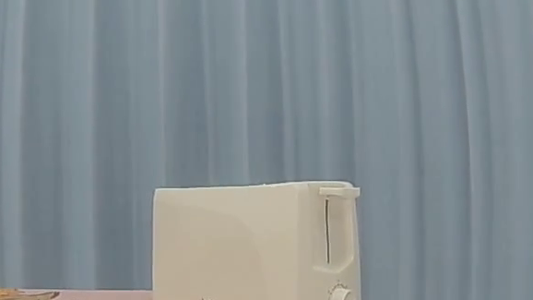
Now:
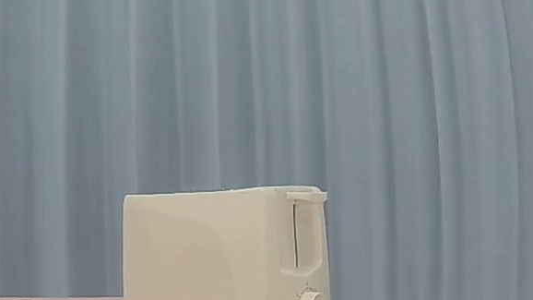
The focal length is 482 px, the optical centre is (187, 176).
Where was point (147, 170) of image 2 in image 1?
[174, 164]
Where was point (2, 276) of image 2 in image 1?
[30, 268]
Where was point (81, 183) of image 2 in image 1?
[109, 176]
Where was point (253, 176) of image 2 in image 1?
[281, 171]
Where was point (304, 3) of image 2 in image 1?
out of view
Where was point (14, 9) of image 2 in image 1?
[42, 3]
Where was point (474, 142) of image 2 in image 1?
[505, 138]
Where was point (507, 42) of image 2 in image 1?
out of view
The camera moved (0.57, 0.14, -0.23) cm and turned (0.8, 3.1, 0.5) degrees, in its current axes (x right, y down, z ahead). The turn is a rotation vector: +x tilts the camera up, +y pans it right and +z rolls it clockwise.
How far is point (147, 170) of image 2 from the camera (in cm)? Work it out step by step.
Match in image 1: (174, 164)
Lens distortion: small
Corrected for the turn = (174, 164) rotated by (-0.8, -3.1, -0.5) degrees = (148, 171)
Shift in x = 148 - 147 = 1 px, too small to triangulate
Estimated depth ≈ 120.3 cm
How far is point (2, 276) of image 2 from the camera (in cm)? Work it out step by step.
Match in image 1: (30, 268)
Lens distortion: too large to triangulate
Estimated depth ≈ 120.7 cm
